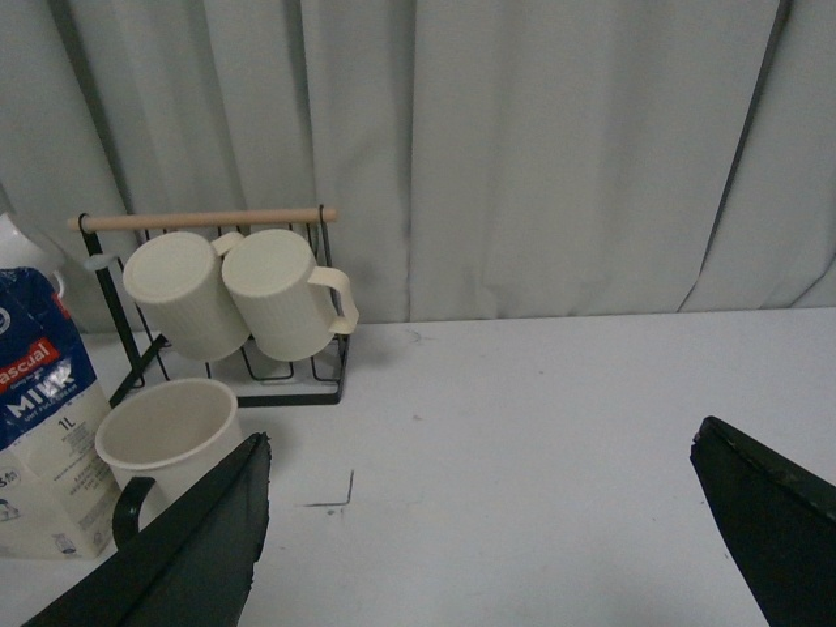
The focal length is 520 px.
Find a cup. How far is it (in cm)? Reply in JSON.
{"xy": [274, 280], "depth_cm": 41.6}
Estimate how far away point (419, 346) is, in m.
0.60
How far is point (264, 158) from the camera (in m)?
0.49
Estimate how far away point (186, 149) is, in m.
0.48
